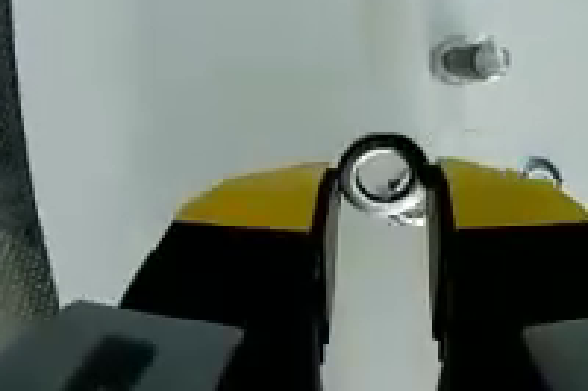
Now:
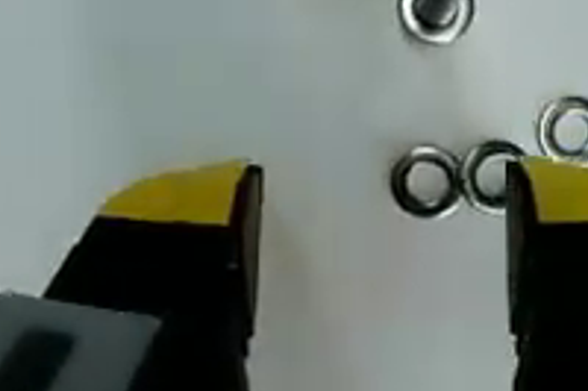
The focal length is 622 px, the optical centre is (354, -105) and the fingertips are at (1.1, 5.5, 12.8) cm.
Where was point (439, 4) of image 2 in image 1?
[466, 75]
